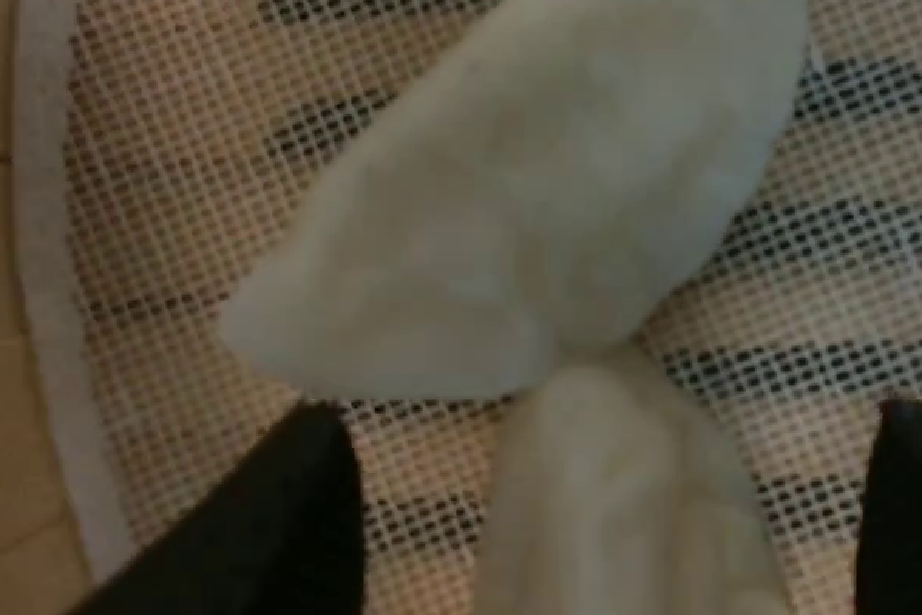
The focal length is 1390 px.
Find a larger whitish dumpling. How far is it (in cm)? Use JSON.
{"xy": [515, 214], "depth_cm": 12.0}
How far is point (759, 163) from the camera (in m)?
0.124
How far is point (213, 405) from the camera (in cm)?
13.6
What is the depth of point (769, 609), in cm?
13.3
